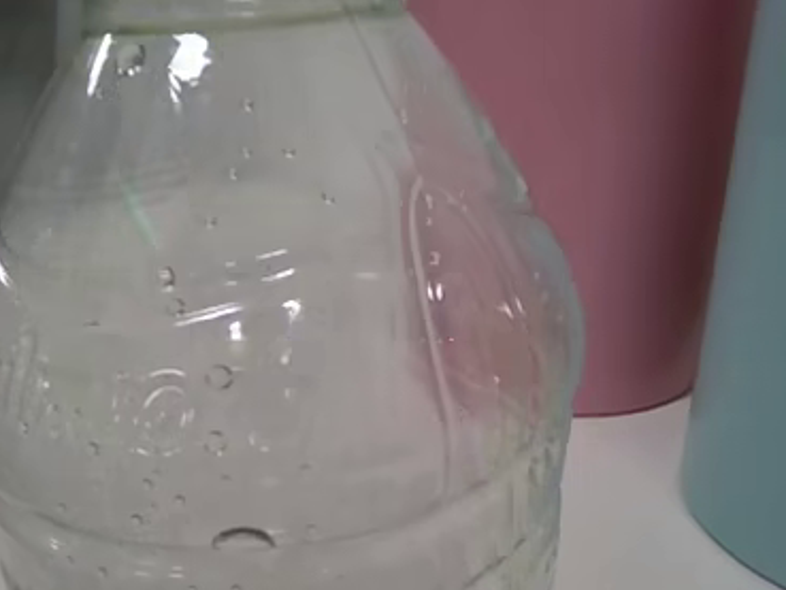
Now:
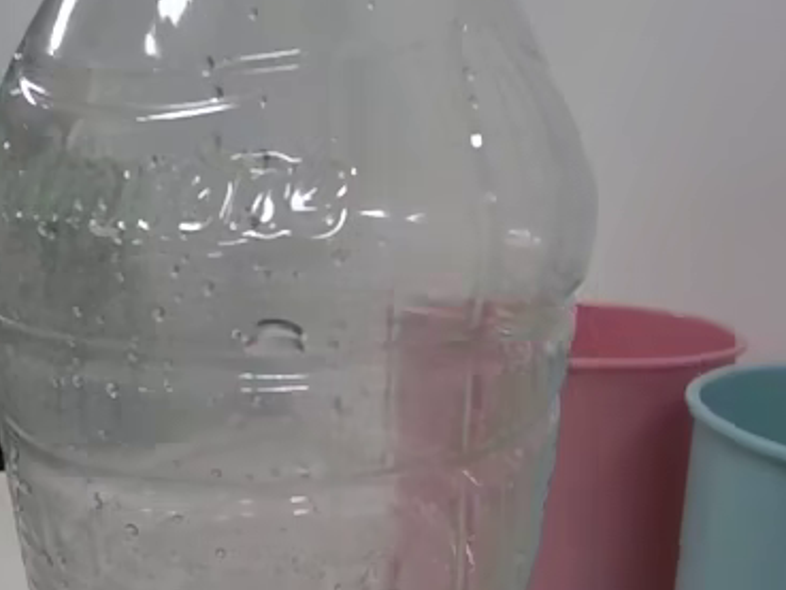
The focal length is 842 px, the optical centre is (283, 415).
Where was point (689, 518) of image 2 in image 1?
out of view
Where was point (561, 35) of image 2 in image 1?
out of view
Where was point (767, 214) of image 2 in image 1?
out of view
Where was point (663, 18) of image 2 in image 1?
out of view
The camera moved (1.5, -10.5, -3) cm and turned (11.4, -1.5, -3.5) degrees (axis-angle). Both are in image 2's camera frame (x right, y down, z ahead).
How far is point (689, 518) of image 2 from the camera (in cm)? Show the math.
In image 1: out of view, so can't triangulate
Depth by eye ≈ 28.1 cm
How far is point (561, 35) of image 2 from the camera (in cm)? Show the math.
In image 1: out of view, so can't triangulate
Depth by eye ≈ 56.2 cm
